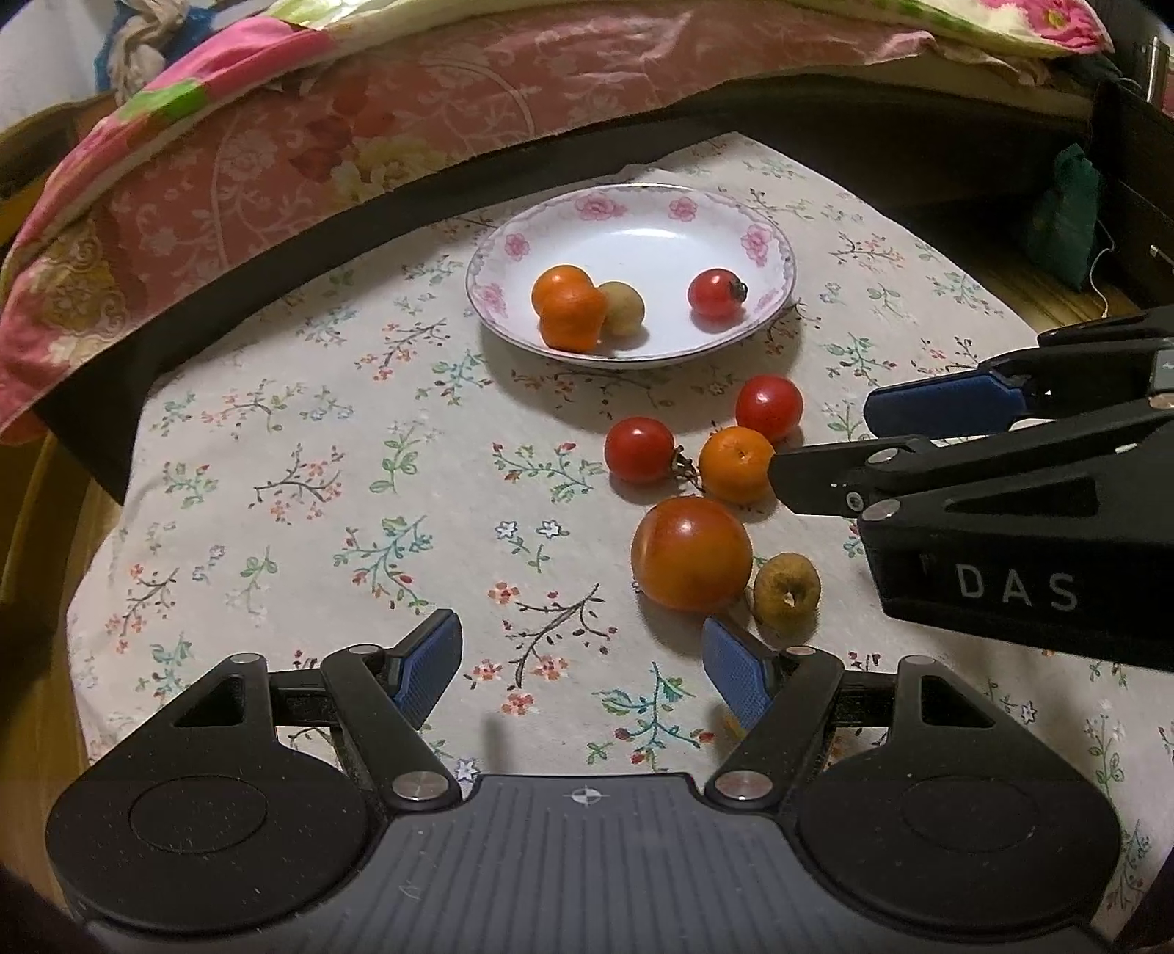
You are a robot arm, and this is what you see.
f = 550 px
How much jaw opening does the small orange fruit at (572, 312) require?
roughly 3.0 cm

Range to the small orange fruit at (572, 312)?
roughly 24.1 cm

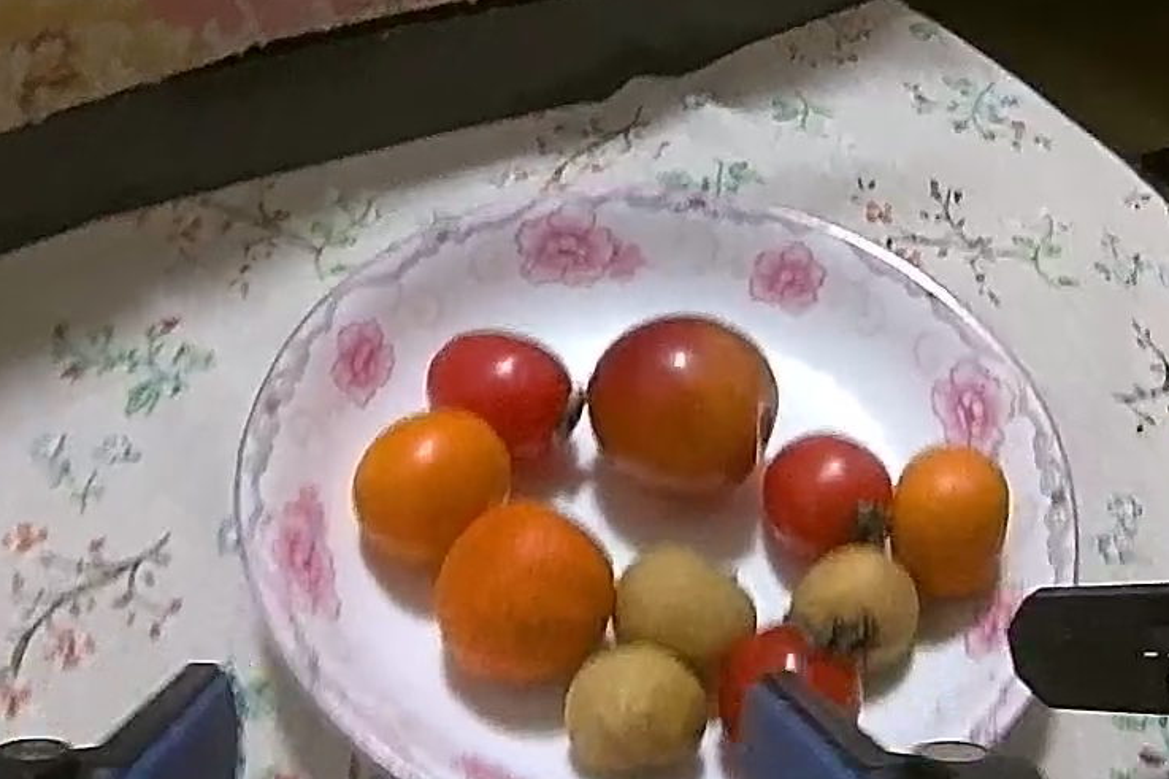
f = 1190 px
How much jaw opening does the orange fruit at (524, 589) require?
roughly 3.4 cm

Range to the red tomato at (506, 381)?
roughly 26.5 cm

